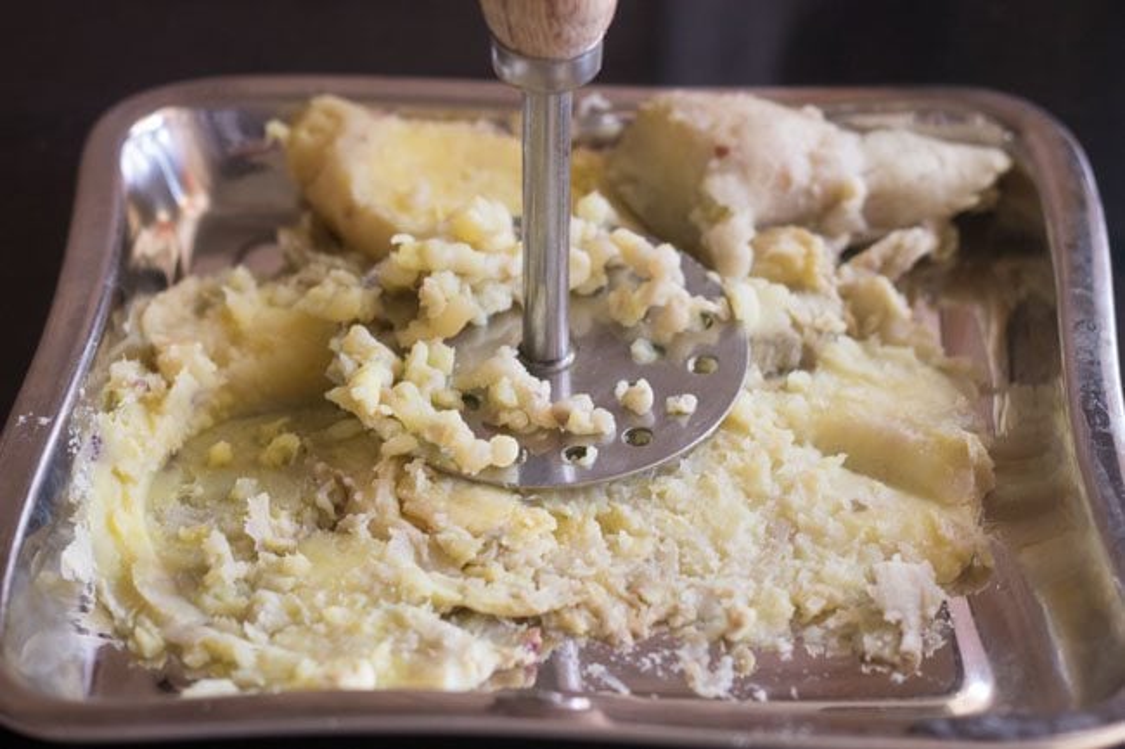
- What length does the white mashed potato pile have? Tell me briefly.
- The longest side of the white mashed potato pile is approximately 217mm.
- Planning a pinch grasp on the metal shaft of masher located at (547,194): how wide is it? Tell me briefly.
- For the metal shaft of masher located at (547,194), the width is 11mm.
